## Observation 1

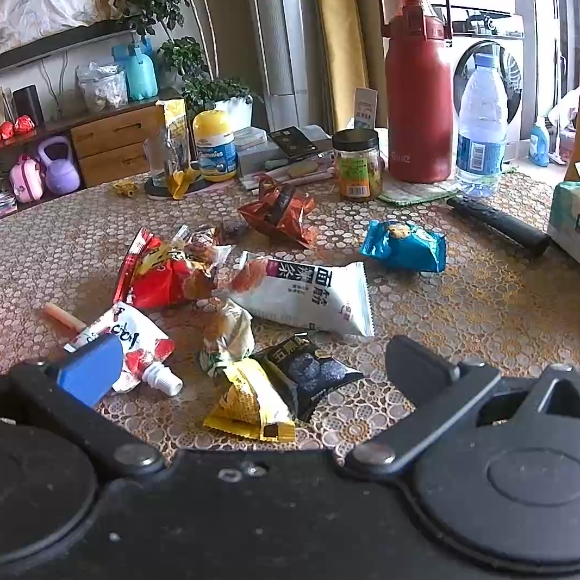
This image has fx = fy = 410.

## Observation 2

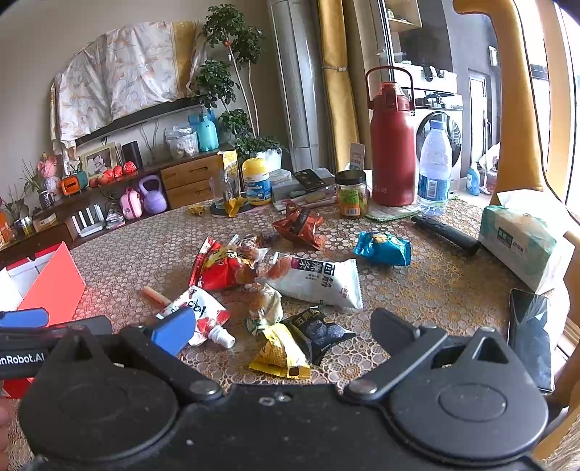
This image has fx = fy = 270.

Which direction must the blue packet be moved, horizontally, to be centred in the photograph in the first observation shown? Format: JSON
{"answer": "left"}
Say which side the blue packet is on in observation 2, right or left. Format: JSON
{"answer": "right"}
